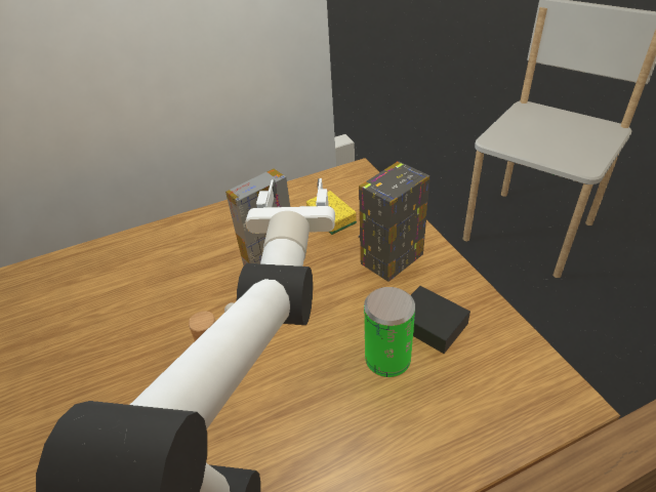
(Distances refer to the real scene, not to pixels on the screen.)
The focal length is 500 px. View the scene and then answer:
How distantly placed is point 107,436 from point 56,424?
34 mm

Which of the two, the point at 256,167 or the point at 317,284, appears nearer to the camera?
the point at 317,284

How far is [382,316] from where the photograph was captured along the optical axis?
633 mm

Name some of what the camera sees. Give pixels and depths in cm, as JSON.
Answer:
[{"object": "can", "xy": [388, 331], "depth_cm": 63.5}, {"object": "box", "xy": [393, 219], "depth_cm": 76.0}]

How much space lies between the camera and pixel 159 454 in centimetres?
28.3

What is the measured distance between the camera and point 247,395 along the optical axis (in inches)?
27.53

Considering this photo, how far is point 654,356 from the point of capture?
5.380 feet

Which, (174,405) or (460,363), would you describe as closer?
(174,405)

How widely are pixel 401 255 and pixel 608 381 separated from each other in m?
1.145

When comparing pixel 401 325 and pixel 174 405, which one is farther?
pixel 401 325

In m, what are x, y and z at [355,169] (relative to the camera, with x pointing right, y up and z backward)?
(0.060, 0.168, -1.105)

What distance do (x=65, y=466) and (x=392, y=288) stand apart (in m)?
0.453

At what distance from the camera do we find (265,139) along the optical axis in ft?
4.031

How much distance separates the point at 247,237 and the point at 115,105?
1.567 ft

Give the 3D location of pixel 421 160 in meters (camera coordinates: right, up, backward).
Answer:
(0.484, 0.442, -2.591)

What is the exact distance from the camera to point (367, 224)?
0.805 m

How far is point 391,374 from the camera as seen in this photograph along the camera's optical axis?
697mm

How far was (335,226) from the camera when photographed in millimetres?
935
